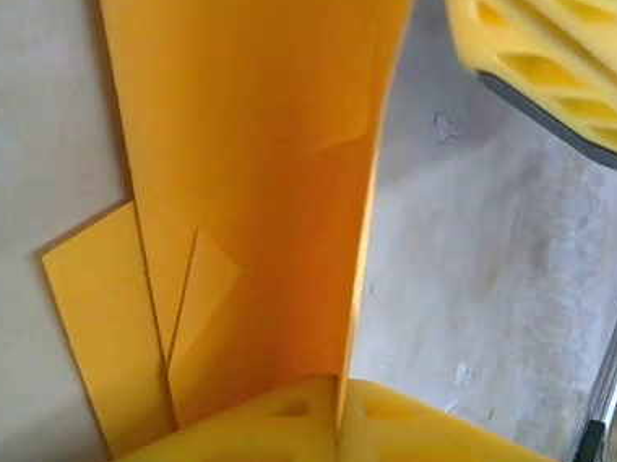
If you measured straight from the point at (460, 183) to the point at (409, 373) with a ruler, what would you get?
4.8 centimetres
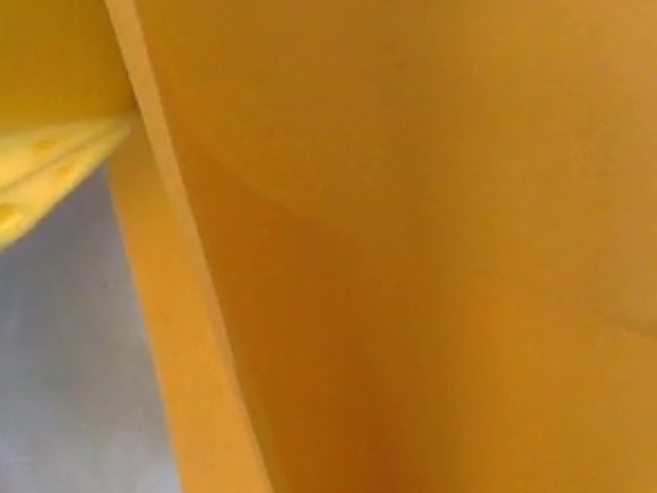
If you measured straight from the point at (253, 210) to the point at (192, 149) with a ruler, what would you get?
1.1 centimetres
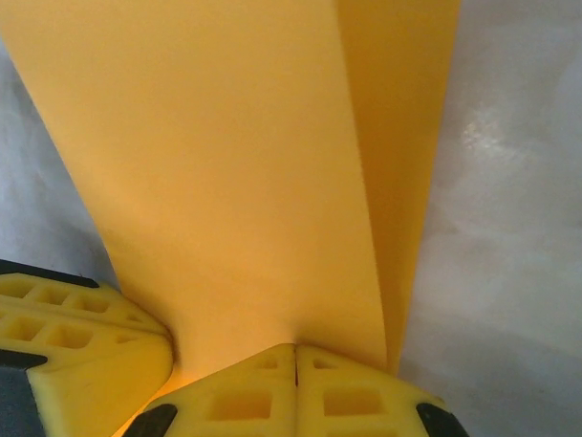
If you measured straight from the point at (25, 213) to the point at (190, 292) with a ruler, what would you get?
11.8 centimetres
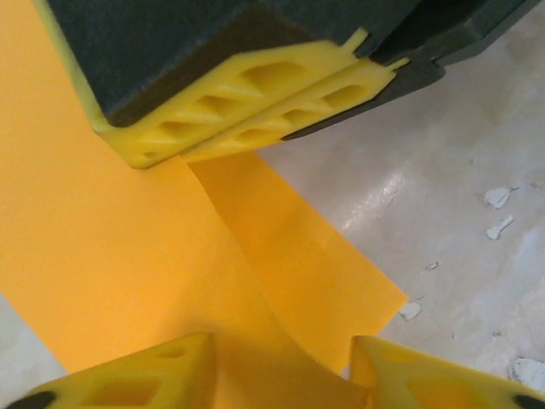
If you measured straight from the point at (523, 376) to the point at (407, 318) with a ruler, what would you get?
3.9 centimetres
